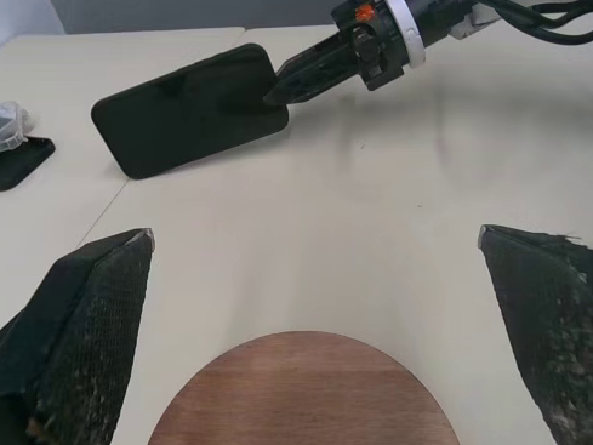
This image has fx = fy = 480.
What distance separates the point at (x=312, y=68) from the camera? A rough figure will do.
13 inches
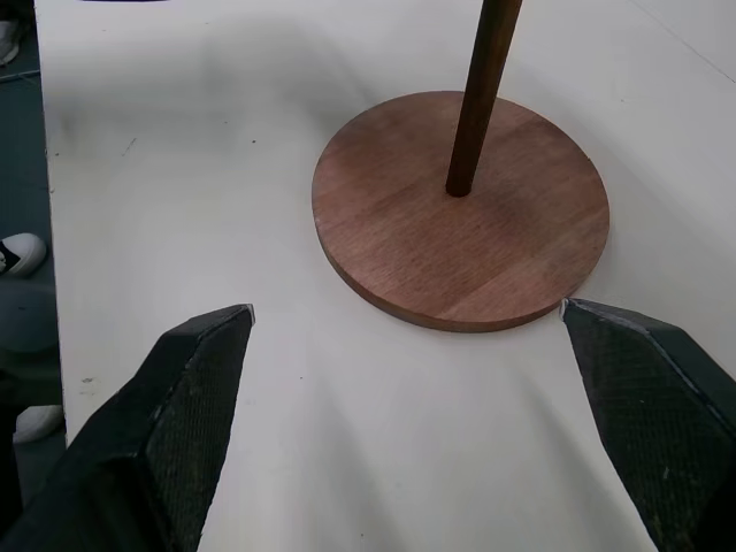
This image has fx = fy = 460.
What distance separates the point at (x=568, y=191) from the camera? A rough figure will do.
8 inches
